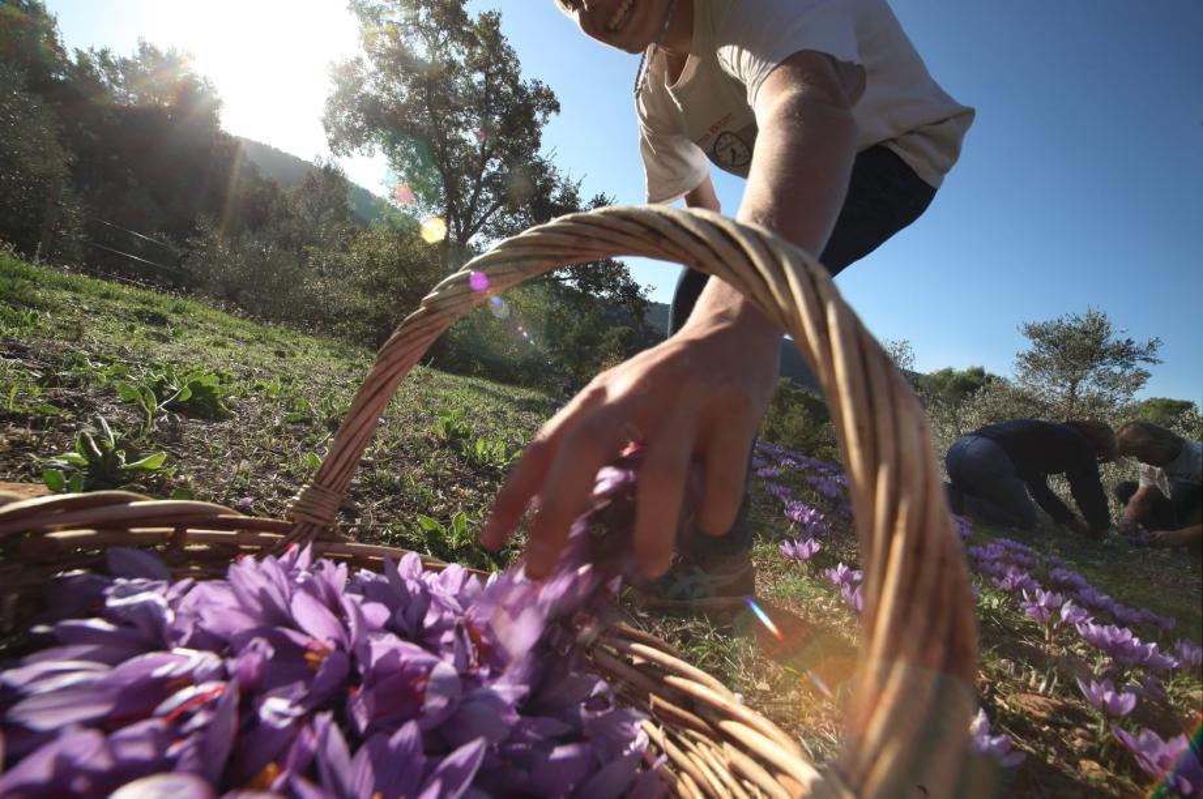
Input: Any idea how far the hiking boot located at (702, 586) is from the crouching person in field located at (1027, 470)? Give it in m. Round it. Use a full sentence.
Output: The distance from the hiking boot located at (702, 586) to the crouching person in field located at (1027, 470) is 3.3 m.
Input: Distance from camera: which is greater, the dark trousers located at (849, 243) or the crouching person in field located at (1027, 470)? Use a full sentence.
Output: Checking the dark trousers located at (849, 243) against the crouching person in field located at (1027, 470), the farther from the camera turns out to be the crouching person in field.
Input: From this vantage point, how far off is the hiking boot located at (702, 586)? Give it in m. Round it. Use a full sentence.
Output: The z-distance from the camera to the hiking boot located at (702, 586) is 1.2 m.
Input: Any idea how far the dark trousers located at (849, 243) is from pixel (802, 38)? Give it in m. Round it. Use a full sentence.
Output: The straight-line distance between the dark trousers located at (849, 243) and pixel (802, 38) is 0.6 m.
